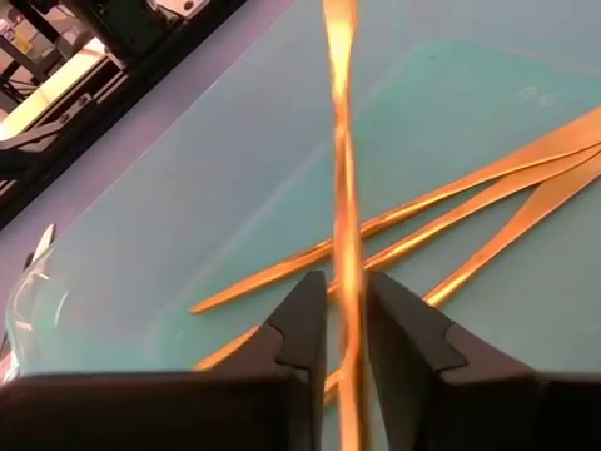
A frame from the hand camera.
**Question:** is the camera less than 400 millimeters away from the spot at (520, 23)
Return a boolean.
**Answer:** True

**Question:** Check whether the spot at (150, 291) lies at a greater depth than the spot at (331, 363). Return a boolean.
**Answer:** True

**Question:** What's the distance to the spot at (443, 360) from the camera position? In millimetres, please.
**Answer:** 62 millimeters.

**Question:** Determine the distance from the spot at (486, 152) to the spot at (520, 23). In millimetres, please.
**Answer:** 84 millimeters.

